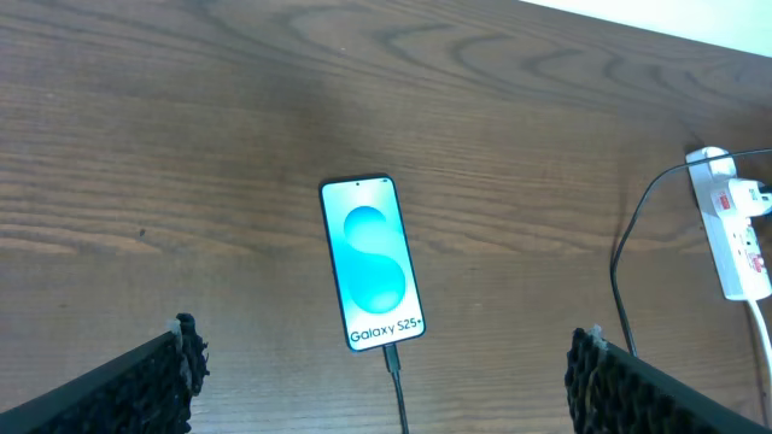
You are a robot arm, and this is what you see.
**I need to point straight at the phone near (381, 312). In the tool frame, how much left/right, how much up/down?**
Left 0.7 cm, then down 16.3 cm

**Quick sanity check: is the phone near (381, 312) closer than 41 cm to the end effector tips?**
Yes

